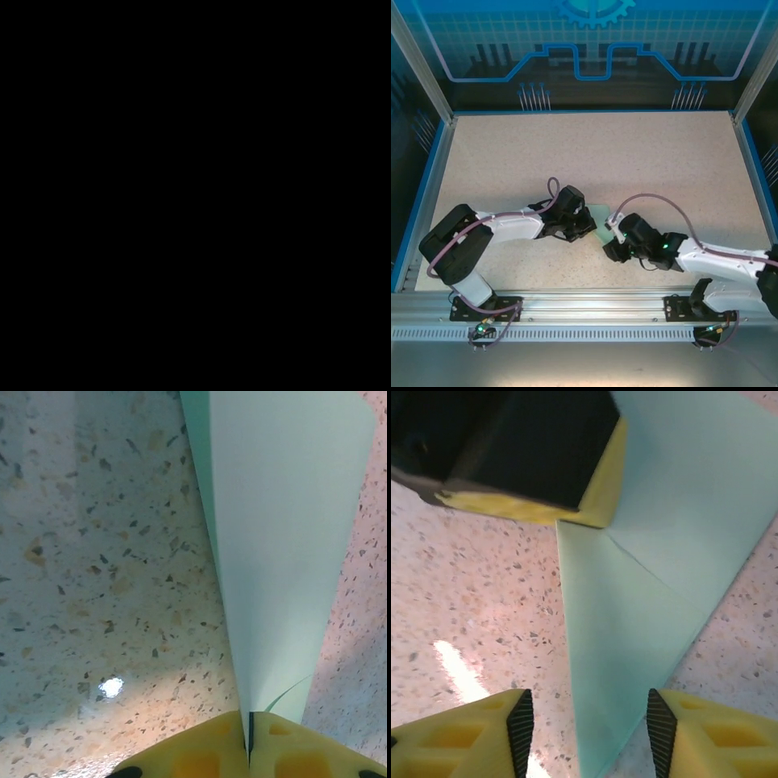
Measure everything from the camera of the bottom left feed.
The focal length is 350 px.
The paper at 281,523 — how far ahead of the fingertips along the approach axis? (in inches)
1.9 inches

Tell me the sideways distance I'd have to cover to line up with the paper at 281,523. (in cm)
Right: 1.0 centimeters

